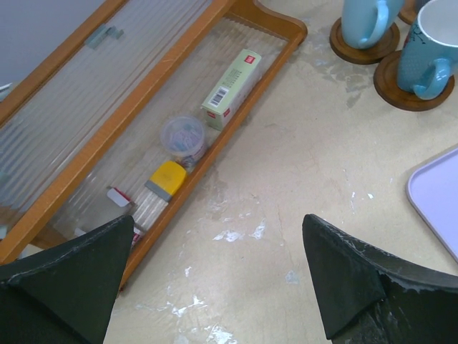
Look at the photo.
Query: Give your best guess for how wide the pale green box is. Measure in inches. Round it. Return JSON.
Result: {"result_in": 2}
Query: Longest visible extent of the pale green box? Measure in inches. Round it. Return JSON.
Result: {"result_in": 5}
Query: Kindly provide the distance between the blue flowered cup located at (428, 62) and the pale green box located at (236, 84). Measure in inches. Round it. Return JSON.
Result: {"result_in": 10}
